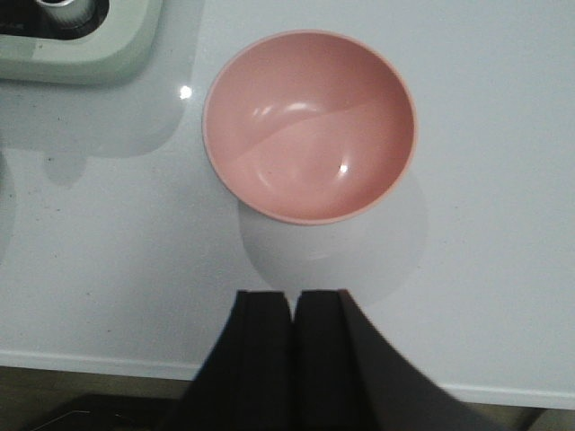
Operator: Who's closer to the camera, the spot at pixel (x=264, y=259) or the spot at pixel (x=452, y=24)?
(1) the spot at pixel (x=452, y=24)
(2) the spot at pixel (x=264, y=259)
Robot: 2
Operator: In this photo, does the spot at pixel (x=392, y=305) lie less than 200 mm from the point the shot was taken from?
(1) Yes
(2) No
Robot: 2
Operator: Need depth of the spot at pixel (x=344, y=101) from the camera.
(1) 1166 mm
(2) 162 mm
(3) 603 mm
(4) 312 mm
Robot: 4
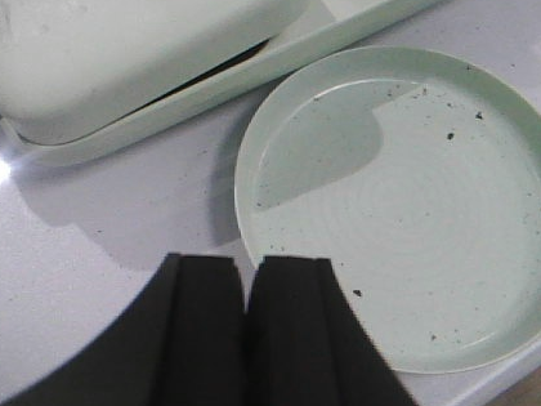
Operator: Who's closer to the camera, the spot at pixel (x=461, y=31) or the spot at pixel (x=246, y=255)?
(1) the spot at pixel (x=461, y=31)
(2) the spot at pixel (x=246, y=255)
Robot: 2
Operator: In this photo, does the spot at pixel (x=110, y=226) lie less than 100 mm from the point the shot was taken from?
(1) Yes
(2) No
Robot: 2
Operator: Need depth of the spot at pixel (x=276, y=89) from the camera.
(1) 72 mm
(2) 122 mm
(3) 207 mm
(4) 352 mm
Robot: 4
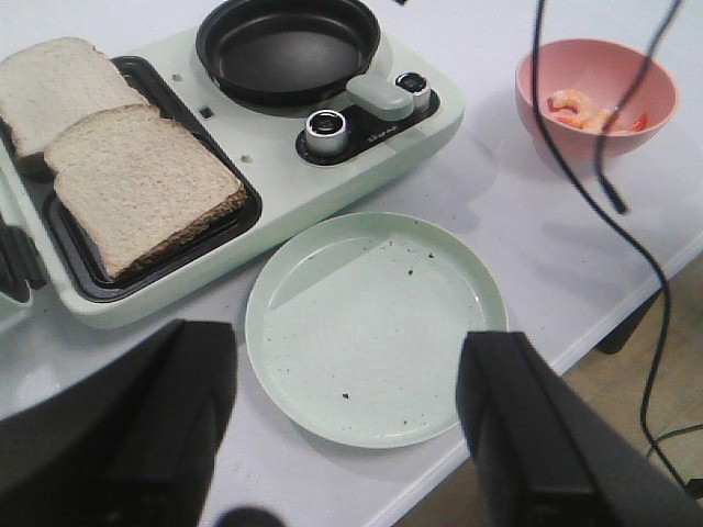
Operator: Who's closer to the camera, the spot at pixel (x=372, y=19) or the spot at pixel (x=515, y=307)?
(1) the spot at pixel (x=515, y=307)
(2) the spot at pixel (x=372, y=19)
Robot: 1
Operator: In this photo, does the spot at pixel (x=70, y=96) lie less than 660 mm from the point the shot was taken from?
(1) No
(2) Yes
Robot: 2
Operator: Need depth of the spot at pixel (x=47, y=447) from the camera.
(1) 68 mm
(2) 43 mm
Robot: 1
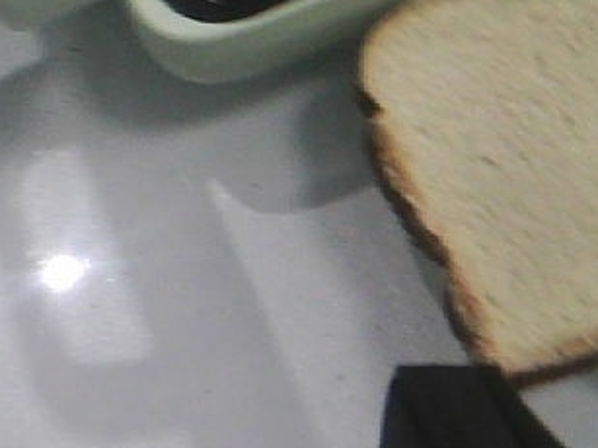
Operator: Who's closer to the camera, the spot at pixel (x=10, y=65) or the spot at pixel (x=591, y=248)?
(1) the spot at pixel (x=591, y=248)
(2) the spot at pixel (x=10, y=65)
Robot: 1
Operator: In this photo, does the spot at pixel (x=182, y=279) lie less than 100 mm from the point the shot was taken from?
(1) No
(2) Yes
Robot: 1
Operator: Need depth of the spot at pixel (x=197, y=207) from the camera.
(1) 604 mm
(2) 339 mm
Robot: 2
